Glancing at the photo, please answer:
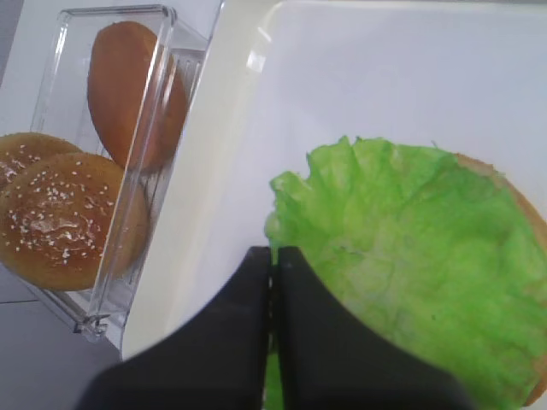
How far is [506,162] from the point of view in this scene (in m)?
0.164

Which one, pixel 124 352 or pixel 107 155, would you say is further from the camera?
pixel 107 155

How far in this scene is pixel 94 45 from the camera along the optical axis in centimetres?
28.3

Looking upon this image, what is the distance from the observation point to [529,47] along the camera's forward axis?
0.164m

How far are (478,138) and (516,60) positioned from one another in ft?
0.110

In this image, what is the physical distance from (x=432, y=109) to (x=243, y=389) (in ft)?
0.534

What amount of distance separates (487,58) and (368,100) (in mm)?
52

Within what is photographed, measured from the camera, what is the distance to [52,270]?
25.3 cm

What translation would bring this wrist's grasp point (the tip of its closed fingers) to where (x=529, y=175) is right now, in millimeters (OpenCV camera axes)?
(96, -31, 36)

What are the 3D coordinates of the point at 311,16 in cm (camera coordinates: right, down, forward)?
(2.0, -9.7, 23.1)

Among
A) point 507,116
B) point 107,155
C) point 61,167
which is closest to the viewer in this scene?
point 507,116

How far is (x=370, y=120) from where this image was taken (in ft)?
0.659

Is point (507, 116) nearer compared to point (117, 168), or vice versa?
point (507, 116)

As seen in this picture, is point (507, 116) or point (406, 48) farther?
point (406, 48)

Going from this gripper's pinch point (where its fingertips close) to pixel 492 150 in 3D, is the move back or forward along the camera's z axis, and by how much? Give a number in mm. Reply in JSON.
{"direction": "forward", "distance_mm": 45}

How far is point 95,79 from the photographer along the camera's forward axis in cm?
28.7

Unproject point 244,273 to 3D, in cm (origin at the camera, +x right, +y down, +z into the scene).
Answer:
(-0.7, 1.9, 9.8)

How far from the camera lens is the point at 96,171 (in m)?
0.273

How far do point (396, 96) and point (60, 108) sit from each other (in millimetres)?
263

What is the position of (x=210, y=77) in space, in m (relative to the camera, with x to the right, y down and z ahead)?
(-0.038, -0.067, 0.242)

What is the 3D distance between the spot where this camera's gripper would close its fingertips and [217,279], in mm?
131

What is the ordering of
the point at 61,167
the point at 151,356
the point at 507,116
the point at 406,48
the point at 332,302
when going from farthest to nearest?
the point at 61,167
the point at 406,48
the point at 507,116
the point at 332,302
the point at 151,356

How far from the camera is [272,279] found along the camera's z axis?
0.358ft

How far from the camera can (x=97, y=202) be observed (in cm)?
26.4

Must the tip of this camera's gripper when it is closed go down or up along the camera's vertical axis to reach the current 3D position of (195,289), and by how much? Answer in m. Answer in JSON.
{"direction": "down", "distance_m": 0.035}

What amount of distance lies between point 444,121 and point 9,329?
76.2 centimetres

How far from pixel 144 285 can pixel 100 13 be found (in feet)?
0.593
